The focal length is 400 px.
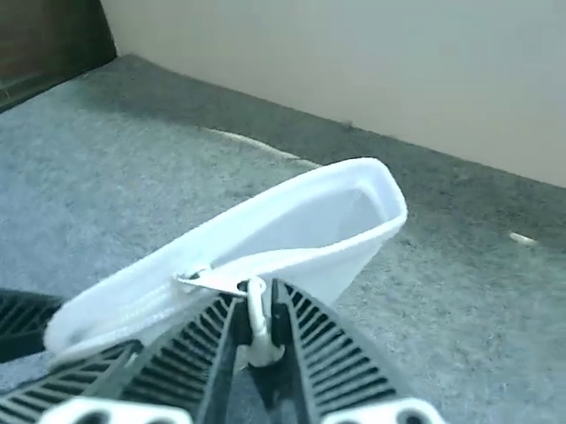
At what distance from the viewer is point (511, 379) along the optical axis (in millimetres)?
284

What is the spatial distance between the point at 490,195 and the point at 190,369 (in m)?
0.401

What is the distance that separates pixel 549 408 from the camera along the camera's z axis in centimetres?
26.8

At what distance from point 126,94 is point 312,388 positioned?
0.596 metres

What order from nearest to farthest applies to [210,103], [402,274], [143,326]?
[143,326] < [402,274] < [210,103]

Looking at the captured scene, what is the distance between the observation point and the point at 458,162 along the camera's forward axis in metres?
0.453

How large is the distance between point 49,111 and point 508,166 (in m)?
0.598

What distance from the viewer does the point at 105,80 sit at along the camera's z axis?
2.031 feet

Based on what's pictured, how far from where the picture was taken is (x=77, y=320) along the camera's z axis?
12.0cm

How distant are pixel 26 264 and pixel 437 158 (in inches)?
17.19

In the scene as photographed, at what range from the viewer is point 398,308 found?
0.328 meters

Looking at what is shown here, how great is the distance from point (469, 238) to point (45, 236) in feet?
1.346

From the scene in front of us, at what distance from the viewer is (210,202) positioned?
42.0 centimetres

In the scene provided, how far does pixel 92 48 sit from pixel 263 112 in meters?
0.343

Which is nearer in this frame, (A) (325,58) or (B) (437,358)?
(B) (437,358)

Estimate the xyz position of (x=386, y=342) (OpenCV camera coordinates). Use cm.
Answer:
(7.1, 10.0, 30.8)

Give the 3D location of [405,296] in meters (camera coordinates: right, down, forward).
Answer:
(0.094, 0.071, 0.336)

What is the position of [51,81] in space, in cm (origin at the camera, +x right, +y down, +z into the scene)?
(-38.1, -20.7, 63.1)

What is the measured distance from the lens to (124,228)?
15.69 inches

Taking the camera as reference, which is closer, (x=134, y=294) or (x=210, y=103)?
(x=134, y=294)

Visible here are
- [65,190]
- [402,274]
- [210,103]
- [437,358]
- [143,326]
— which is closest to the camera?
[143,326]

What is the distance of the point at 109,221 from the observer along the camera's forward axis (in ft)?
1.333

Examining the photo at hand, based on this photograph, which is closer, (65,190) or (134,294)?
(134,294)
